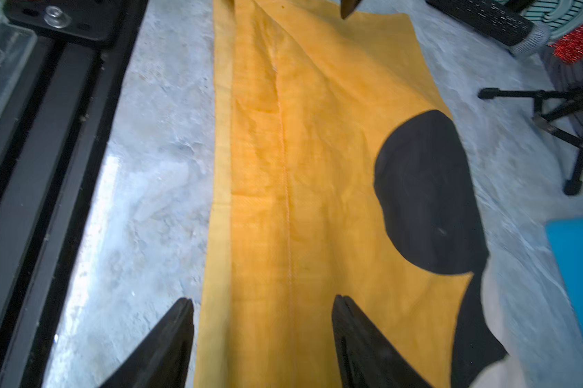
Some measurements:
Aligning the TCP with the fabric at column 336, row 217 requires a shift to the right.
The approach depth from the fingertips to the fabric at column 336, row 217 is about 9 cm.
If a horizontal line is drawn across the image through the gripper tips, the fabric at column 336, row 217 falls above it.
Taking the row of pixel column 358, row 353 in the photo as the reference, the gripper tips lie above it.
